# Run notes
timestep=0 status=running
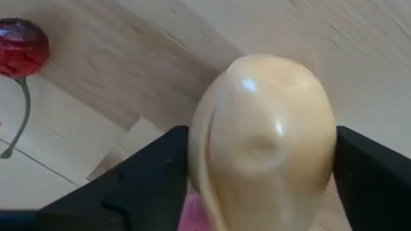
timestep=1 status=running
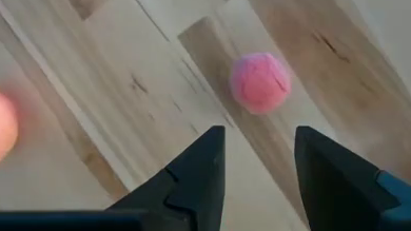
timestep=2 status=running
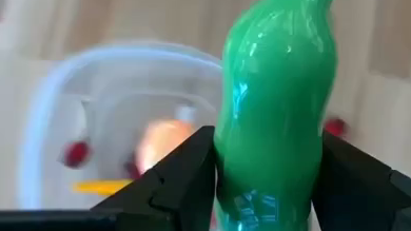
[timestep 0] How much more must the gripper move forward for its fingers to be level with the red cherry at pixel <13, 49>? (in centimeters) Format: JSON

{"estimate_cm": 0.5}

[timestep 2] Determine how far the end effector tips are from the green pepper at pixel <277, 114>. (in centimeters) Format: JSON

{"estimate_cm": 3.4}

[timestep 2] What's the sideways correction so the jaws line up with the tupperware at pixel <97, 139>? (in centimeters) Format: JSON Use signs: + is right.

{"right_cm": -12.4}

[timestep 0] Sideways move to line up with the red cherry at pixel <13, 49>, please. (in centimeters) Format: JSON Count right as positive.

{"right_cm": -7.9}

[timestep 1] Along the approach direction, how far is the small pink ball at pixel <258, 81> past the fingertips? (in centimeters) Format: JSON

{"estimate_cm": 6.7}

